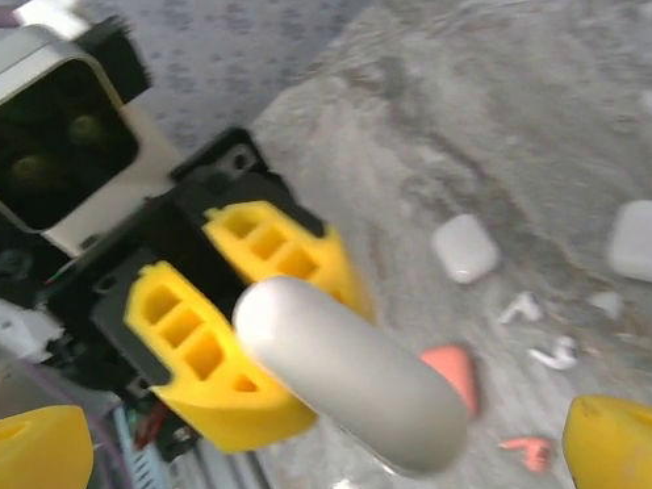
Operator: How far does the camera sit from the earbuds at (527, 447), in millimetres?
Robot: About 340mm.
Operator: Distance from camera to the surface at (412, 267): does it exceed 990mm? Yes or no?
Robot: no
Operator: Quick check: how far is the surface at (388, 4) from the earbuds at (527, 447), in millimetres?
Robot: Somewhere around 589mm.
